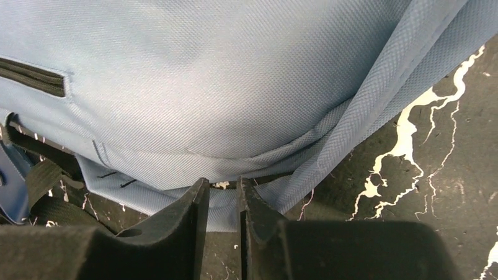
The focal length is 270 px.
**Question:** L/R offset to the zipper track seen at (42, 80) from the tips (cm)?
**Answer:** 11.0 to the left

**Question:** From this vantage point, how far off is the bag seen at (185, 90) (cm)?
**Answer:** 13.2

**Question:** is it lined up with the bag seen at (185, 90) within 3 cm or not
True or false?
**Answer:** false

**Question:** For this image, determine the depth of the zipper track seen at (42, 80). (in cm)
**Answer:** 16.3

